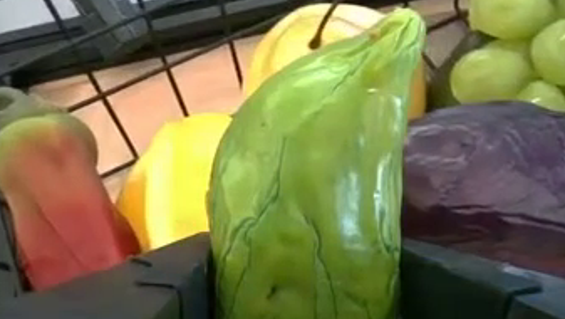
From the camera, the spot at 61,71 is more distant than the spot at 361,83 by 0.180 m.
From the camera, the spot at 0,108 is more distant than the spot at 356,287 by 0.101 m.
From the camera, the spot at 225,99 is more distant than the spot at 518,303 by 0.195 m.
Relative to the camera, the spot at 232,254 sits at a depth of 0.086 m.
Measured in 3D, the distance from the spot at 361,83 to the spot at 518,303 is 0.039 m.
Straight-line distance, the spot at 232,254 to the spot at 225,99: 0.179 m.
